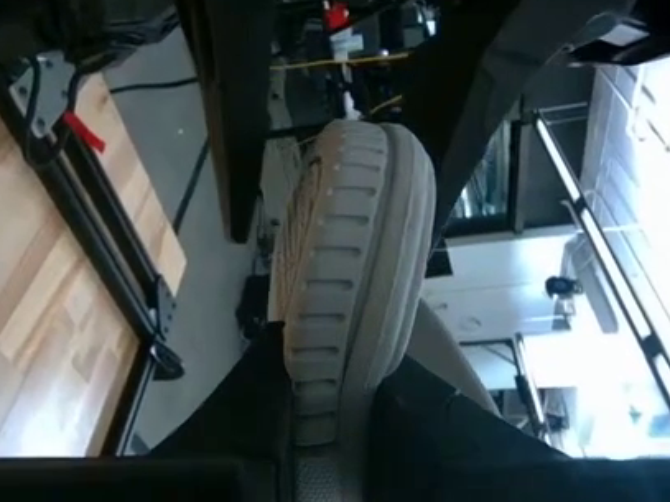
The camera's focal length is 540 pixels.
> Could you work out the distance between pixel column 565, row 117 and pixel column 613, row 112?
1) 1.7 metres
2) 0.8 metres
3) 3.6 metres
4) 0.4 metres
4
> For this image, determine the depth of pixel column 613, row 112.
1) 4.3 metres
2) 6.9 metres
1
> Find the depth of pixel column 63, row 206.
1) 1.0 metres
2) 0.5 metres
2
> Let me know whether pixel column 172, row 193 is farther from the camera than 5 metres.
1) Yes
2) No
2
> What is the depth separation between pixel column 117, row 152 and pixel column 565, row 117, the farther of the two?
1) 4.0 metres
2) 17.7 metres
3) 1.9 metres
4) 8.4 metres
1
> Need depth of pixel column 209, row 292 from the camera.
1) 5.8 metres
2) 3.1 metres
2
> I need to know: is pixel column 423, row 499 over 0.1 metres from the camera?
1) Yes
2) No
2
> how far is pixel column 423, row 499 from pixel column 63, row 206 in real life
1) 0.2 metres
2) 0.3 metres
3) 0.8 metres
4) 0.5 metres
4
